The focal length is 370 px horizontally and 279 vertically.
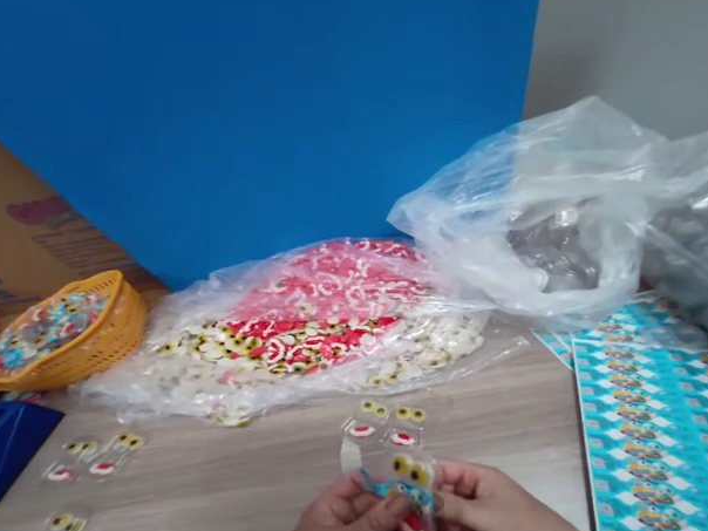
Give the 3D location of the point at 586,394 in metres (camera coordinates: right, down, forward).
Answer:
(0.290, 0.212, 0.396)

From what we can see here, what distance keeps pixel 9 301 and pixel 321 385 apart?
704 millimetres

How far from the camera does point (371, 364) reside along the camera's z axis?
1.584 ft

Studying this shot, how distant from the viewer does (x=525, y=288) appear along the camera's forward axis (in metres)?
0.45

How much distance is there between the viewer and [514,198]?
54.0 centimetres

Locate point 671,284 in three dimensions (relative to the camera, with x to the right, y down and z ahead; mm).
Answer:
(466, 34, 488)

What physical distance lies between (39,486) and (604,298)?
0.80 meters

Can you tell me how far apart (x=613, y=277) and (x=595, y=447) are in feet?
0.99

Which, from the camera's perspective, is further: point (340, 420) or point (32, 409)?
point (32, 409)

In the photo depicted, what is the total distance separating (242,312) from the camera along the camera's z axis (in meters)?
0.61

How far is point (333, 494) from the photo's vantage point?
0.25m

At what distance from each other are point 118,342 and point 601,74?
4.137ft

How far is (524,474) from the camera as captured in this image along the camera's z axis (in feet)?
1.10

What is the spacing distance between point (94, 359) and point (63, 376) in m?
0.06

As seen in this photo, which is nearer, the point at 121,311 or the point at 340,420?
the point at 340,420

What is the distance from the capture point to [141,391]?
0.52 m

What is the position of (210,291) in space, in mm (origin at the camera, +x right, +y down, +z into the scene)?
(-221, 59, 601)

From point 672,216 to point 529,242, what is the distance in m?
0.20

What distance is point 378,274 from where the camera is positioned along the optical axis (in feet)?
1.82

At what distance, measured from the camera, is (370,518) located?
212mm
